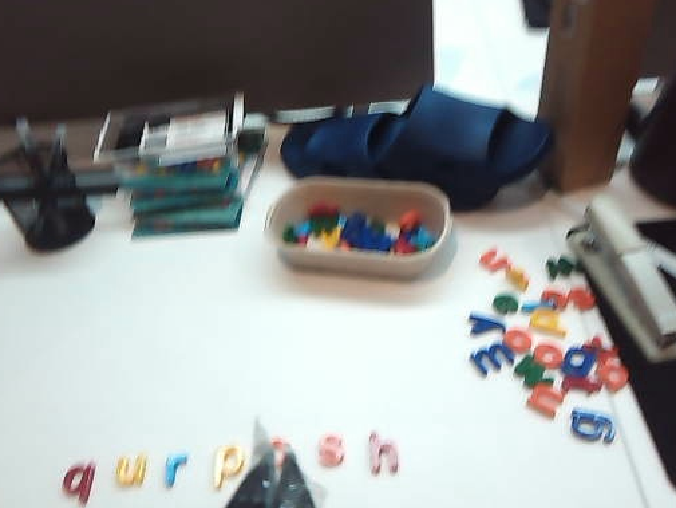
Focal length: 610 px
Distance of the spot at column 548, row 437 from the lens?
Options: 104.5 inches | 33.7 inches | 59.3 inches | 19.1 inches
19.1 inches
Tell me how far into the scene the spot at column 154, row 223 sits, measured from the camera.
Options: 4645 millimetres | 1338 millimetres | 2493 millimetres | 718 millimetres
718 millimetres
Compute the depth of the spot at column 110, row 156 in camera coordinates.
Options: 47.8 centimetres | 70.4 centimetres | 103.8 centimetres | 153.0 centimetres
70.4 centimetres
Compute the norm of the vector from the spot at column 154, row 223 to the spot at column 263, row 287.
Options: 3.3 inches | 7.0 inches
7.0 inches
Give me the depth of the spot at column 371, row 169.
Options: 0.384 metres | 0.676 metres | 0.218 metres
0.676 metres
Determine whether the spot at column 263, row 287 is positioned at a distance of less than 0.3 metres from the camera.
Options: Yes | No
No
